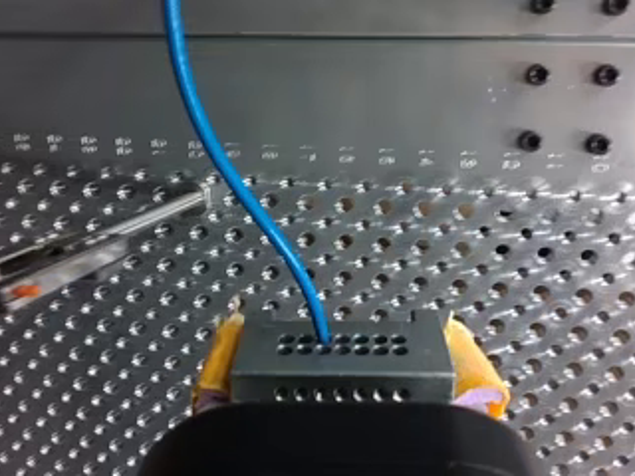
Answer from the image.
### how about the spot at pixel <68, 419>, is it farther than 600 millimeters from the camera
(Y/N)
N

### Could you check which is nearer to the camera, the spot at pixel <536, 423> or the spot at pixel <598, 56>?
the spot at pixel <598, 56>

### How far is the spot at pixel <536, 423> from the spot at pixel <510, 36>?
roughly 197 millimeters

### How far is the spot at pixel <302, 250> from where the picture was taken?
roughly 317 millimeters

